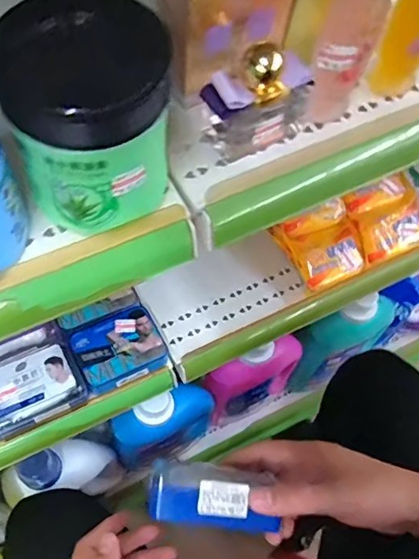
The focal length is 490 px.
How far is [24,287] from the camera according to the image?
0.311 m

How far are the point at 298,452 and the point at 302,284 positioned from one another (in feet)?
0.974

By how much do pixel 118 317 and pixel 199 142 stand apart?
25.5cm

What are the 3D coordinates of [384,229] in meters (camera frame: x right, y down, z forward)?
(0.226, -0.057, 0.685)

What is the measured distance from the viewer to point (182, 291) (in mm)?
652

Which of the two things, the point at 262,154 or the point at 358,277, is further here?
the point at 358,277

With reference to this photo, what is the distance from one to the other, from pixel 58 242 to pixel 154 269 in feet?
0.223

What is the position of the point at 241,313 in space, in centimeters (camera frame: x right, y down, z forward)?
(4.0, 4.8, 64.1)

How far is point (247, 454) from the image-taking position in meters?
0.432

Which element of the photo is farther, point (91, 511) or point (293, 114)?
point (91, 511)

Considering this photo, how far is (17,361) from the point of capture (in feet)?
1.724

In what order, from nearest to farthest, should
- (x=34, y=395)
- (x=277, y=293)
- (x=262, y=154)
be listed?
(x=262, y=154), (x=34, y=395), (x=277, y=293)

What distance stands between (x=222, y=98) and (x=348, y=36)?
90mm

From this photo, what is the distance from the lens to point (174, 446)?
2.716ft

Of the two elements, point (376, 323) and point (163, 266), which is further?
point (376, 323)

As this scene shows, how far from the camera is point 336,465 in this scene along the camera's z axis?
0.396m

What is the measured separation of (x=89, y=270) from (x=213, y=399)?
0.527 metres

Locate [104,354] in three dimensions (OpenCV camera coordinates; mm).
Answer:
(-120, 87, 544)

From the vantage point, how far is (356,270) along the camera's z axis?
2.218 feet

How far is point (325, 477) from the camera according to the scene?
15.33 inches

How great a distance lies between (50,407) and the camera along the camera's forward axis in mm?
515

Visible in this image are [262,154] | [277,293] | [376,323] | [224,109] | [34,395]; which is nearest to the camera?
[224,109]

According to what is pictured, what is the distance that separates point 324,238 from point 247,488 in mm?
389
